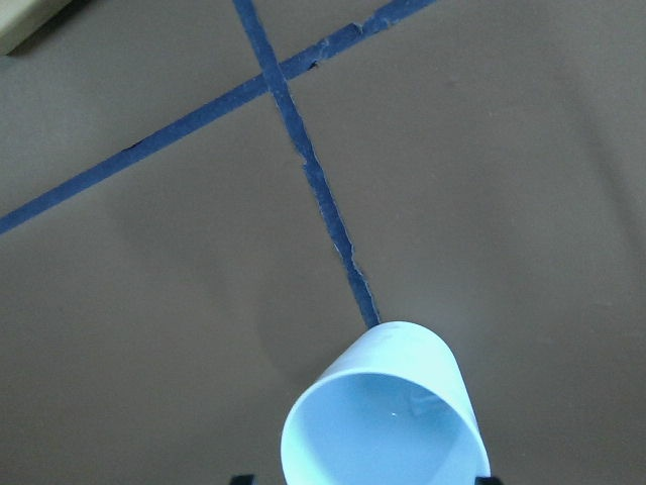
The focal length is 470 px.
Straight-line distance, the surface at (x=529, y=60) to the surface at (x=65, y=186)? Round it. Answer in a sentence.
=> From the surface at (x=529, y=60) to the surface at (x=65, y=186) it is 27cm.
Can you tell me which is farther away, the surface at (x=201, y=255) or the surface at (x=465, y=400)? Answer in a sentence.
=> Between the surface at (x=201, y=255) and the surface at (x=465, y=400), the one lying at greater depth is the surface at (x=201, y=255).
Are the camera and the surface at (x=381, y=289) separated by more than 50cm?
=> No
